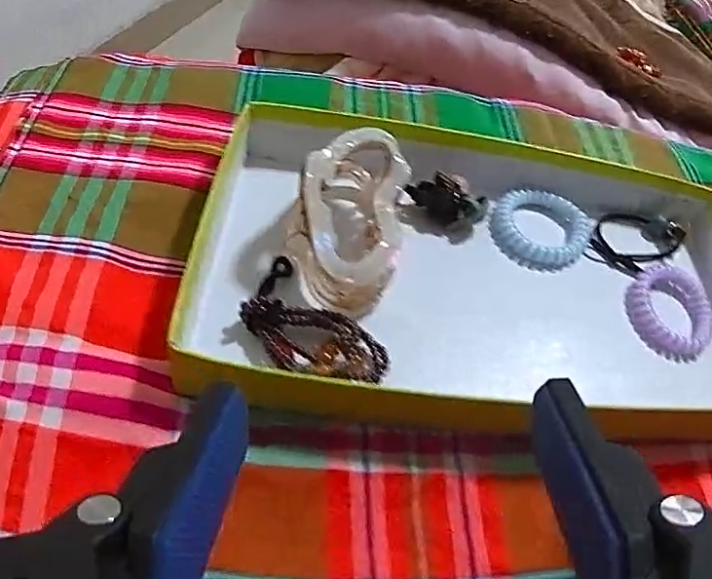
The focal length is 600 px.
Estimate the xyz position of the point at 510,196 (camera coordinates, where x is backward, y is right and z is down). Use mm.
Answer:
(-310, 83, -49)

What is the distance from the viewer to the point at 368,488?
0.210 metres

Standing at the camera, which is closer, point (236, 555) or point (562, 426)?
point (562, 426)

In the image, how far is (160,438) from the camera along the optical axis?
207mm

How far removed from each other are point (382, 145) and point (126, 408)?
0.534ft

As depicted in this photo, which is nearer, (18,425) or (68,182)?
(18,425)

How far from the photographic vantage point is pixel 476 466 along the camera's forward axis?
0.223 metres

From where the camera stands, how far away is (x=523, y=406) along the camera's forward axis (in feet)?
0.683

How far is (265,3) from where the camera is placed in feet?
1.730

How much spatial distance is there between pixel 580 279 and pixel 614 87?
300mm

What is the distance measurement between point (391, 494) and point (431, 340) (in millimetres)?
72

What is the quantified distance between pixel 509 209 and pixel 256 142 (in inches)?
5.40

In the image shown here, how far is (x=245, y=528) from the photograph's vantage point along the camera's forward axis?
0.194 metres

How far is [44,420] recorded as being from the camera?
0.652ft

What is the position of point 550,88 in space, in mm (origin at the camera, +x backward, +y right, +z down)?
(-483, 170, -174)

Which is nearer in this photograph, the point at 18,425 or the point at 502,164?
the point at 18,425

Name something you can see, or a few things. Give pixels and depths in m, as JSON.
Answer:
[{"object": "plaid cloth", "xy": [56, 308], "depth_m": 0.228}]

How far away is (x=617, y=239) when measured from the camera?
1.030ft
